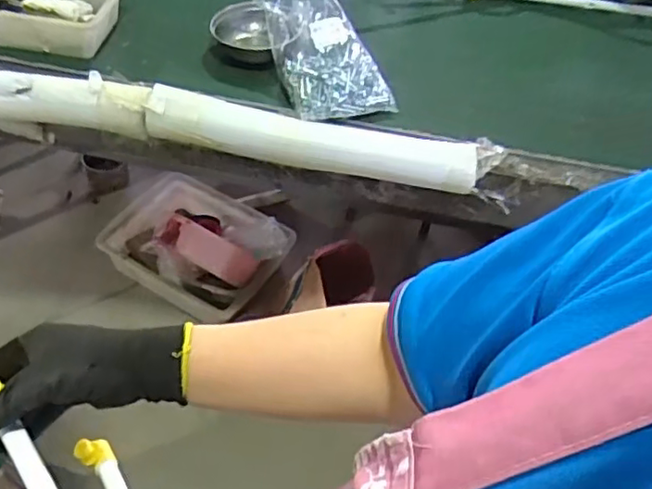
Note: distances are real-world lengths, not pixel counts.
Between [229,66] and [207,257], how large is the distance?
0.76 metres

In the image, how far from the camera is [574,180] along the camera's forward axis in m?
0.91

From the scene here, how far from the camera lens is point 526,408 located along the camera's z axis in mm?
233

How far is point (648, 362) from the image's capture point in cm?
21.6

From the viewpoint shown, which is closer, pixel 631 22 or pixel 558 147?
pixel 558 147

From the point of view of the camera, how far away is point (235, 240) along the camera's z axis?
176.7 cm

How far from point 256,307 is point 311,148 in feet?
3.04

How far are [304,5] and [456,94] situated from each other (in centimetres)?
30.4

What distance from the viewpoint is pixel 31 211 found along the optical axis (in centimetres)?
205.9

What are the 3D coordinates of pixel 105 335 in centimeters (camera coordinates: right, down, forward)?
(-16.1, 6.6, 44.0)

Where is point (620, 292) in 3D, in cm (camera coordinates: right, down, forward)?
(10.7, 1.7, 23.7)

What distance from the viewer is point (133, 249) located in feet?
6.02

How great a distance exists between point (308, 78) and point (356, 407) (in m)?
0.65

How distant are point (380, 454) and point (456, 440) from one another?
50 millimetres

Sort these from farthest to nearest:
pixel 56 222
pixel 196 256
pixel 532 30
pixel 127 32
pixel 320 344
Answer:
pixel 56 222, pixel 196 256, pixel 532 30, pixel 127 32, pixel 320 344

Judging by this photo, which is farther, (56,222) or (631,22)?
(56,222)

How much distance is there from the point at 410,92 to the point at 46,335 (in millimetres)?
765

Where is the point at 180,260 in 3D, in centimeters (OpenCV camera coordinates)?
(-40.9, 4.4, 170.2)

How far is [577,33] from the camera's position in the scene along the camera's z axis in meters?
1.27

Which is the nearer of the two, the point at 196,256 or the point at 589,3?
the point at 589,3

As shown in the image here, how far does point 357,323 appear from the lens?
435 millimetres

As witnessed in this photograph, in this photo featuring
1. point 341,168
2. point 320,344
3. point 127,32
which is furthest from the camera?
point 127,32

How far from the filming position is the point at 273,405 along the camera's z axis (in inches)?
17.44
